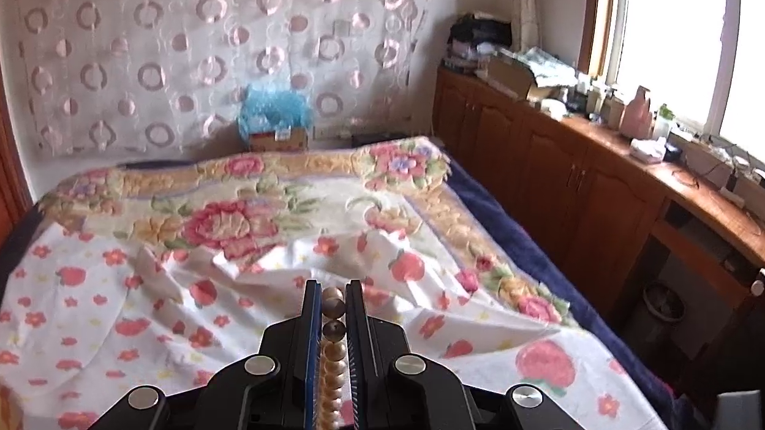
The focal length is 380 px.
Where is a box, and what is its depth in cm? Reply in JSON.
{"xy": [285, 139], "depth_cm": 180.6}
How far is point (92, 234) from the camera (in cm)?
88.7
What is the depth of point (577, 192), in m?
1.282
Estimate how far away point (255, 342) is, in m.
0.685
